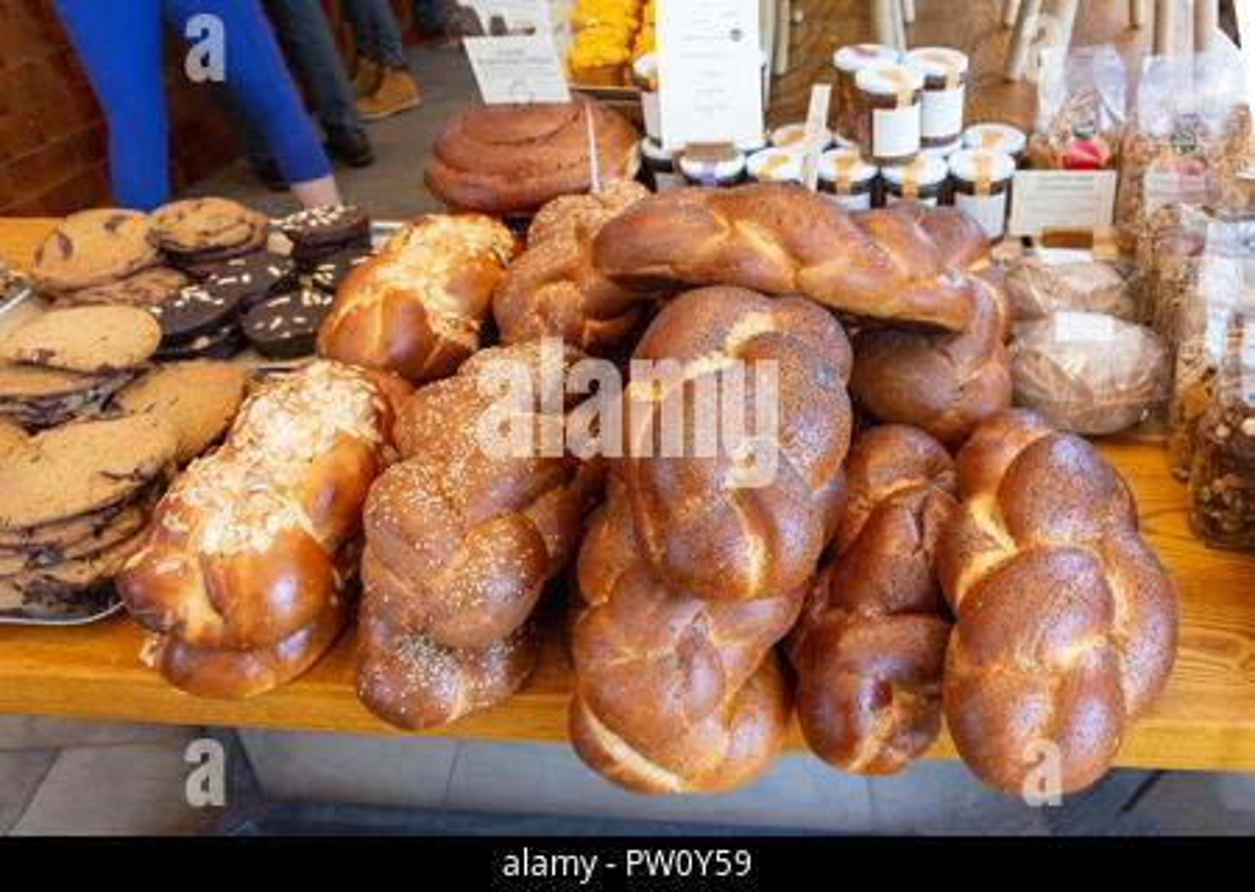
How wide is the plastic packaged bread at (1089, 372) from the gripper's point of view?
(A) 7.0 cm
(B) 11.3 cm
B
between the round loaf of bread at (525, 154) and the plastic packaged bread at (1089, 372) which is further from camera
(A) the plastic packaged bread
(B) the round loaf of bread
B
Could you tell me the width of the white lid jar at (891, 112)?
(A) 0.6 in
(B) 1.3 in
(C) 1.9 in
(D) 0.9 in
C
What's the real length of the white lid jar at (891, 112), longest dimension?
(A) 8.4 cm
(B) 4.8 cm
A
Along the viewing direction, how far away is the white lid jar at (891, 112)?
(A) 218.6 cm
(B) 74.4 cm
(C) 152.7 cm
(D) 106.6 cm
D
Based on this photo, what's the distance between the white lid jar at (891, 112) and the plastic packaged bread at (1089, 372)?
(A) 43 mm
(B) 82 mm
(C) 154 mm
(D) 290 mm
D
